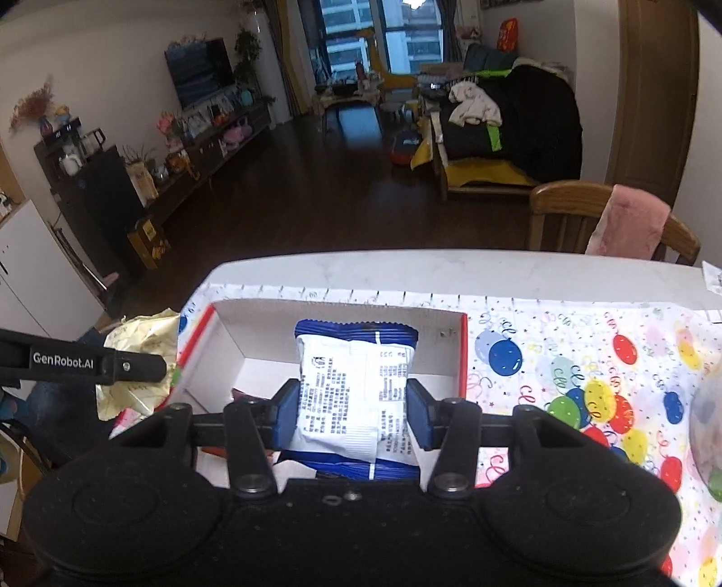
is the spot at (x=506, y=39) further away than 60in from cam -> Yes
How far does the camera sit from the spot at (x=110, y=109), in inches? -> 70.2
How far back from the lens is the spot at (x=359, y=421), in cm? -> 13.1
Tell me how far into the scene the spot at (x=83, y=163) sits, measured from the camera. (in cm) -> 148.3
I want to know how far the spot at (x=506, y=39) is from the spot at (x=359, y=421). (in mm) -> 3130
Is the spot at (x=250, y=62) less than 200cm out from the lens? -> No
